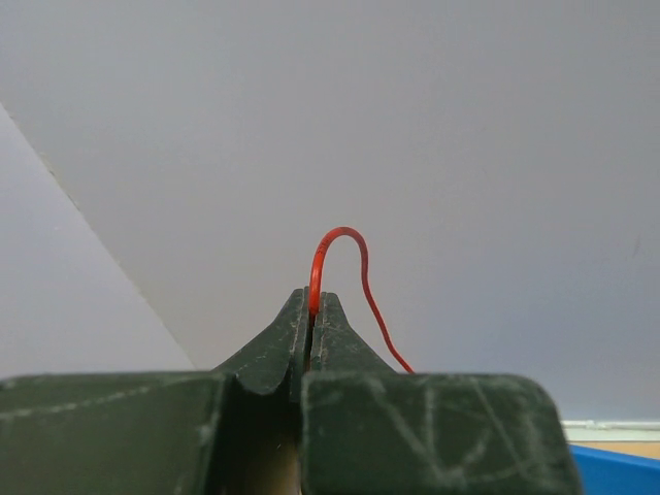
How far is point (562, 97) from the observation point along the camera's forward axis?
36.2 cm

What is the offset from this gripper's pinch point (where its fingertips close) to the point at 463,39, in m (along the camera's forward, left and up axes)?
(0.197, -0.119, 0.201)

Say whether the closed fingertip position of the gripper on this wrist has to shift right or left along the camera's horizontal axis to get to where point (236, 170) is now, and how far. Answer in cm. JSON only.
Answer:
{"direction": "left", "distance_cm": 10.4}

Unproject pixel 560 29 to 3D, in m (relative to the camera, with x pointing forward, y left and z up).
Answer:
(0.331, -0.189, 0.186)

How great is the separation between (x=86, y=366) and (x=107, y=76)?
1.130 ft

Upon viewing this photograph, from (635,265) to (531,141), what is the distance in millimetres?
205

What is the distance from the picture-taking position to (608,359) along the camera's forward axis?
54.8 cm

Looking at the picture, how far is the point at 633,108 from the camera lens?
35.9 cm

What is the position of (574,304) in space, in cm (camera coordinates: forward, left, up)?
(50.2, -30.3, -6.4)

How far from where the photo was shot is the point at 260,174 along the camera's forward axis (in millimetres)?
456

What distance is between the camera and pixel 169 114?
427 millimetres

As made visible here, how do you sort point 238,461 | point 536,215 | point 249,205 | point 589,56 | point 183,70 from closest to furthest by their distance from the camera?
1. point 238,461
2. point 589,56
3. point 183,70
4. point 536,215
5. point 249,205

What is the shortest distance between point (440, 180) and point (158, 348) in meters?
0.485

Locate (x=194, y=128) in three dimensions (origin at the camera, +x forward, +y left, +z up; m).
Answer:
(0.433, 0.150, 0.135)

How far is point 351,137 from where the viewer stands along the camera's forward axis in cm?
41.5

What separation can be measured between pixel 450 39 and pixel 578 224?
0.242 metres

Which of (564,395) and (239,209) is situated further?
(564,395)

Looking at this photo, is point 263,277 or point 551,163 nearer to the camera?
point 551,163

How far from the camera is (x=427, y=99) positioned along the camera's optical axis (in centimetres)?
38.1

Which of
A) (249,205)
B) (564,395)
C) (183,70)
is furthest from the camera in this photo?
(564,395)

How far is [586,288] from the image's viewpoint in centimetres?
48.4

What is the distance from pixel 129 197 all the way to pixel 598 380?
688 mm

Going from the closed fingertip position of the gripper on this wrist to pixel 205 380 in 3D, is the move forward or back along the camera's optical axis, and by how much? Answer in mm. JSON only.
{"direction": "back", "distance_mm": 114}

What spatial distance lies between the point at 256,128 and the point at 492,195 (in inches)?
10.27

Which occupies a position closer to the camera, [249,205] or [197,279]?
[249,205]

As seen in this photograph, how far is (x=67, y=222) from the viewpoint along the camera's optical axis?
0.505m

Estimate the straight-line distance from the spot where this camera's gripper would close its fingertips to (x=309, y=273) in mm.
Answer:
386
